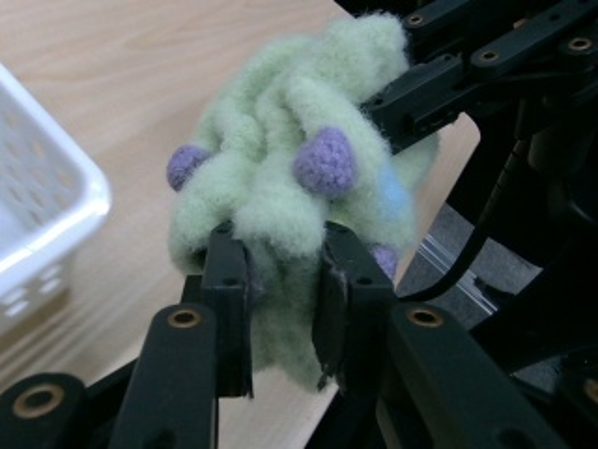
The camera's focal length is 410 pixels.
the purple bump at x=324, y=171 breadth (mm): 14
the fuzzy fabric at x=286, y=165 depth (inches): 3.7
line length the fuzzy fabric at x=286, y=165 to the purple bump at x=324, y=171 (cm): 1.0
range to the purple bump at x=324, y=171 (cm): 8.7
